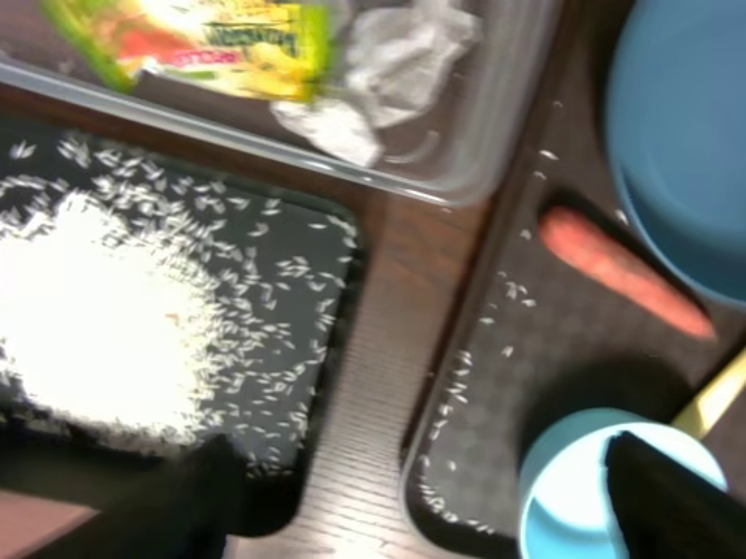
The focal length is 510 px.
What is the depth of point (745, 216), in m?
0.30
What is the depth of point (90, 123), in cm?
26.5
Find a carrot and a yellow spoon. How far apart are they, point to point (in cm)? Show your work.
Carrot: at (574, 238), depth ≈ 27.1 cm
Yellow spoon: at (698, 418), depth ≈ 31.4 cm
Gap in the image plane ≈ 14.2 cm
Depth gap = 31.4 - 27.1 = 4.3 cm
Distance = √(gap in the image plane² + depth gap²) = √(14.2² + 4.3²) = 14.8 cm
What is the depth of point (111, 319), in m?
0.28
